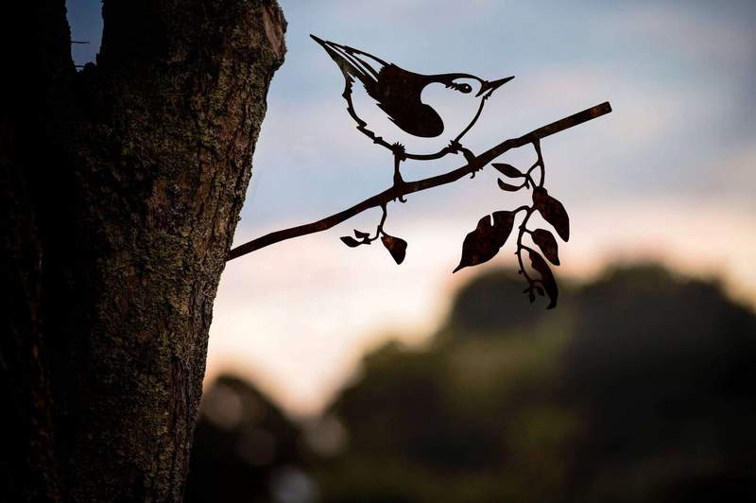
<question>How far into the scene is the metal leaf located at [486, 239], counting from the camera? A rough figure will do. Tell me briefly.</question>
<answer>Estimated at 66 cm.</answer>
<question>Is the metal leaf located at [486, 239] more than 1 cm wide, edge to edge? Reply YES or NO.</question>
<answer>YES</answer>
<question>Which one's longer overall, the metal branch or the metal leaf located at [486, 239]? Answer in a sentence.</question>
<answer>The bigger one is the metal branch.</answer>
